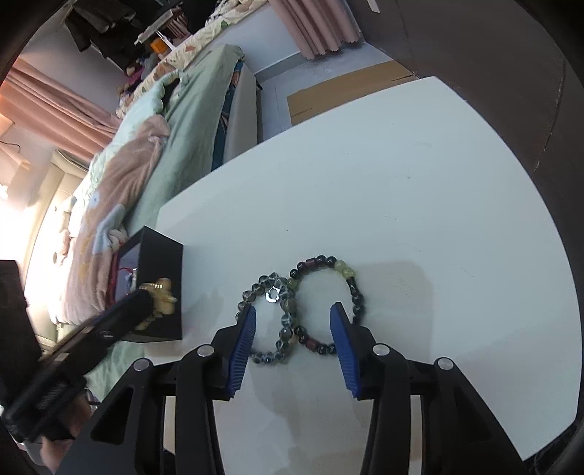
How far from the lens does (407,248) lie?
0.135 meters

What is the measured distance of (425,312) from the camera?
0.116m

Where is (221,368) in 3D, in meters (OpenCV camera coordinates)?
(-0.026, 0.043, 0.071)

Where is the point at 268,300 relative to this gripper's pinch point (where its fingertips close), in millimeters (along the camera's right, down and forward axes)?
(-20, 2, 42)

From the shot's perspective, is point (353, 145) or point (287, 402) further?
point (353, 145)

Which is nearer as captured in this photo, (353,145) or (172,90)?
(353,145)

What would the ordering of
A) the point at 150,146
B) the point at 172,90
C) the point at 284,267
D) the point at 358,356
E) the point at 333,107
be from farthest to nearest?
the point at 333,107 > the point at 172,90 > the point at 150,146 > the point at 284,267 > the point at 358,356

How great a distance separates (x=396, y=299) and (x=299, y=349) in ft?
0.241

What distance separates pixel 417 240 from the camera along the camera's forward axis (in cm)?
13.3

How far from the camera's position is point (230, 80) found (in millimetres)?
774

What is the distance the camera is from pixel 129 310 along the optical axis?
10.0cm

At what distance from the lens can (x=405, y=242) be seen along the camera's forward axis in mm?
137

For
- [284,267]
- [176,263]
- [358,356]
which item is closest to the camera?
[358,356]

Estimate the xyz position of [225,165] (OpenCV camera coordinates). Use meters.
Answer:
(-0.086, -0.111, 0.269)

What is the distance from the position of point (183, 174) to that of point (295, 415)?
45.8cm

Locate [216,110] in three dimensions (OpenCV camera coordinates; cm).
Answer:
(-25.1, -46.5, 61.0)

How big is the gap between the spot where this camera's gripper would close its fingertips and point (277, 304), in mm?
41

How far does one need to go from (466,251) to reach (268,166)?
0.659 ft

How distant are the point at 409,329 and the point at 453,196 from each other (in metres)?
0.097

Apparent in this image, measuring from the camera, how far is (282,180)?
21.0 centimetres

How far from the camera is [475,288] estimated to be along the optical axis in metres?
0.102

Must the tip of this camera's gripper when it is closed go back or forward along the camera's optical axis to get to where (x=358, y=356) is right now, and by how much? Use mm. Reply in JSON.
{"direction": "back", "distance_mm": 54}

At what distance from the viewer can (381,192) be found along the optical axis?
157 mm

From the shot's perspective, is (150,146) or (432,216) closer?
(432,216)

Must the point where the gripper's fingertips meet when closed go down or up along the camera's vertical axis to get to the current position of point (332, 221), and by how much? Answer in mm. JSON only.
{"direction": "up", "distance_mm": 59}

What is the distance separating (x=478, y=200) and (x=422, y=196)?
44 millimetres

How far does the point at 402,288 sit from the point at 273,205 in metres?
0.132
